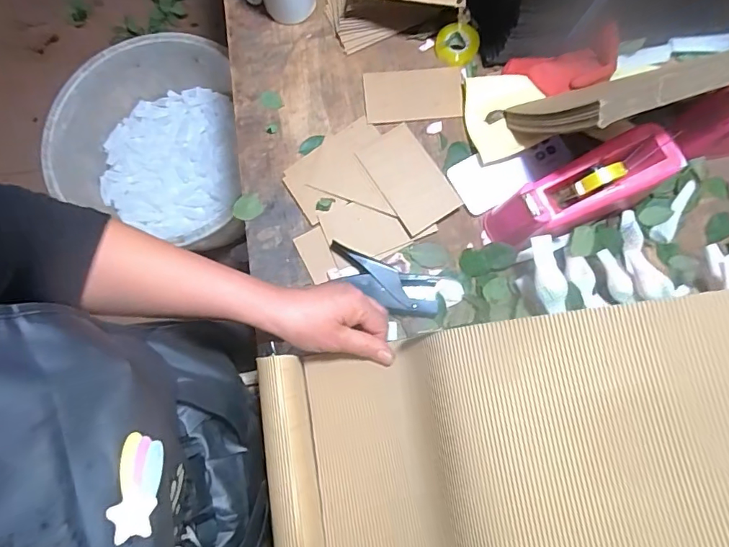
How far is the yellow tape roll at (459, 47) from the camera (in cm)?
66.1
